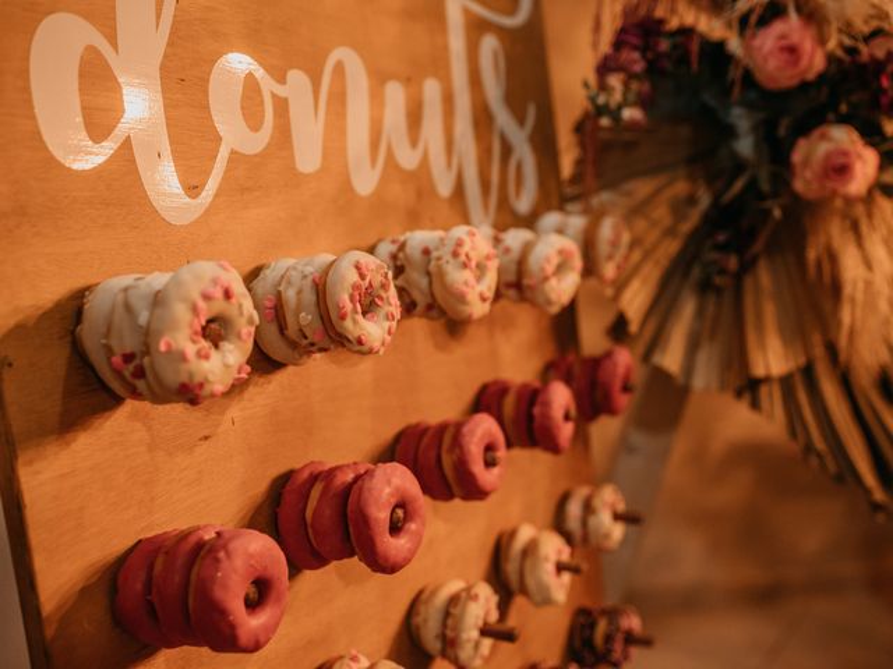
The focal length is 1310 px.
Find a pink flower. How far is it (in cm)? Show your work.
Pixel: (833, 163)
Edge pixels: (791, 166), (879, 160)
Span in pixels = sqrt((879 - 791)^2 + (166 - 160)^2) = 88 px
Real span ≈ 8.3 cm
Depth = focal length * real span / span in pixels = 1310 * 8.3 / 88 = 123.6 cm
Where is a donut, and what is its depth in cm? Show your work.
Pixel: (200, 333)
Edge pixels: (179, 400), (221, 262)
Span in pixels = sqrt((221 - 179)^2 + (400 - 262)^2) = 144 px
Real span ≈ 8.3 cm
Depth = focal length * real span / span in pixels = 1310 * 8.3 / 144 = 75.5 cm
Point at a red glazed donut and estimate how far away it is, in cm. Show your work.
Pixel: (239, 591)
Edge pixels: (228, 651), (249, 530)
Span in pixels = sqrt((249 - 228)^2 + (651 - 530)^2) = 123 px
Real span ≈ 7.2 cm
Depth = focal length * real span / span in pixels = 1310 * 7.2 / 123 = 76.7 cm
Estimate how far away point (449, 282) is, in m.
0.98
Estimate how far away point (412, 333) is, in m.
1.07
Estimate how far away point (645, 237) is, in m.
1.36
